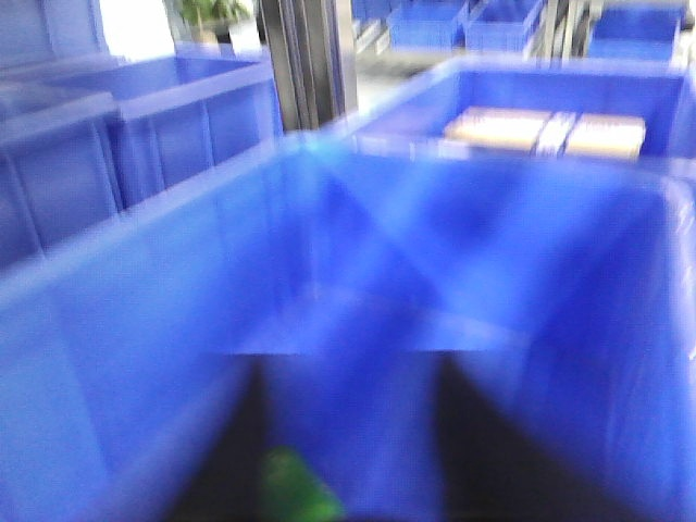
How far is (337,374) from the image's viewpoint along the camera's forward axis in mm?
450

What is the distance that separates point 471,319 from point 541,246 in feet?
0.327

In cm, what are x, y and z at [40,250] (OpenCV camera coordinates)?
(-31.9, 0.5, 56.5)

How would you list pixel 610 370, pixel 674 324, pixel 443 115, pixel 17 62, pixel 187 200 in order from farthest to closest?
pixel 17 62
pixel 443 115
pixel 610 370
pixel 187 200
pixel 674 324

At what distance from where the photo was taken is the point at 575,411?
404 mm

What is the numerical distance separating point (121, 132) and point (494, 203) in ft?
1.382

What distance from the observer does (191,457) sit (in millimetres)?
81

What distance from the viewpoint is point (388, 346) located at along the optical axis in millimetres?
478

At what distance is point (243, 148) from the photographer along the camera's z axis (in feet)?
2.676

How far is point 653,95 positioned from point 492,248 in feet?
1.607

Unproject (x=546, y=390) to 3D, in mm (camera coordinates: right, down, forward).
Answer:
(155, 114, 424)

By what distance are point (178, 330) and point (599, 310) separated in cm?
33.3

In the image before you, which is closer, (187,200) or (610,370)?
(187,200)

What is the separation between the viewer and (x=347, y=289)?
555 millimetres

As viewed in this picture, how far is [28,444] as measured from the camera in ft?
0.977

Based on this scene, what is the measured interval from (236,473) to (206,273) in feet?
1.117

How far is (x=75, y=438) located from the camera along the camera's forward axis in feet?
1.067

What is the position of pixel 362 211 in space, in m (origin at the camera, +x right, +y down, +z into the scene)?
(0.014, -0.032, 0.505)

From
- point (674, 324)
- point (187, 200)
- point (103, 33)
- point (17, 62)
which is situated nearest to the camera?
point (674, 324)

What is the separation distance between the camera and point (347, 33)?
75.3 cm

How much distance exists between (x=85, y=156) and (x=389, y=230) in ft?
1.113

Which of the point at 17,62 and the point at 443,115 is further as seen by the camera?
the point at 17,62

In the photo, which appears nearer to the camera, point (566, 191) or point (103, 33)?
point (566, 191)
